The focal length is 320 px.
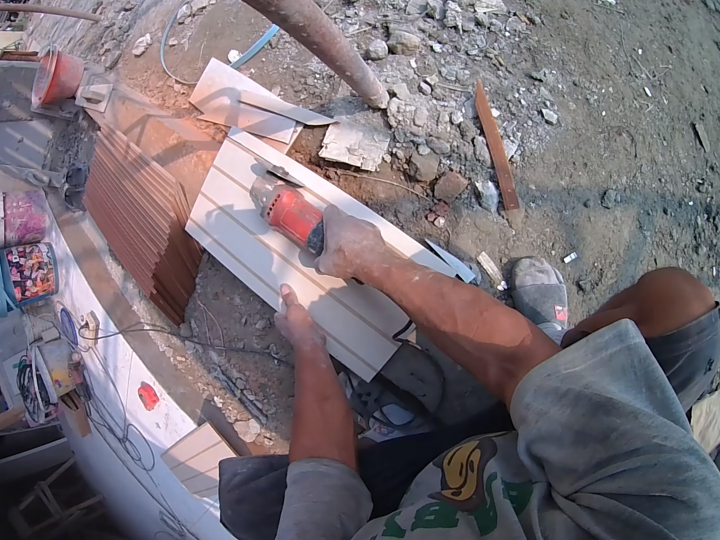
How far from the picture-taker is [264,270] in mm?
563

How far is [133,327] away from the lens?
0.86 m

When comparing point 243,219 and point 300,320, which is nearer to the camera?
point 300,320

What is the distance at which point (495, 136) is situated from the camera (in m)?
0.49

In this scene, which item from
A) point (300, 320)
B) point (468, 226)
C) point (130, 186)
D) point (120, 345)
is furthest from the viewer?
point (120, 345)

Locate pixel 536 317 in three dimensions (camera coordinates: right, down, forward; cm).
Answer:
(31.3, 8.1, 49.1)

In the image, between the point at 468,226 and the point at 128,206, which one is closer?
the point at 468,226

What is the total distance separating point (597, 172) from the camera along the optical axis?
470 mm

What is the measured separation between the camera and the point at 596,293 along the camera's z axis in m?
0.50

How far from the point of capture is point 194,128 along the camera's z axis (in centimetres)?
68.8

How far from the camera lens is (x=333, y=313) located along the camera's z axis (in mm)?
538

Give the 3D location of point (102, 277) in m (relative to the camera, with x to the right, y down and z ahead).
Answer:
(-0.985, 0.017, 0.912)

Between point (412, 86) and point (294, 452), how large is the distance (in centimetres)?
64.1

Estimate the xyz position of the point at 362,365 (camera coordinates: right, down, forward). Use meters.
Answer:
(0.005, 0.167, 0.537)

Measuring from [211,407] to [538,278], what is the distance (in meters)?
0.94

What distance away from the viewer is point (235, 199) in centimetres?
56.0

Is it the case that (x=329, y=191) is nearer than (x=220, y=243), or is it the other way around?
(x=329, y=191)

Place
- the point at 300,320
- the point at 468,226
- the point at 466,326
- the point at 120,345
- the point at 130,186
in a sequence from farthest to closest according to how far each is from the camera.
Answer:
the point at 120,345 > the point at 130,186 > the point at 468,226 > the point at 300,320 > the point at 466,326

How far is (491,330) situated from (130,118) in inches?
39.89

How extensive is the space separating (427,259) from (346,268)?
157 mm

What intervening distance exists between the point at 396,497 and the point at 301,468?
5.41 inches

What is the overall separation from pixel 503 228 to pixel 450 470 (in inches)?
16.73

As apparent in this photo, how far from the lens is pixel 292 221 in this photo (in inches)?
18.11
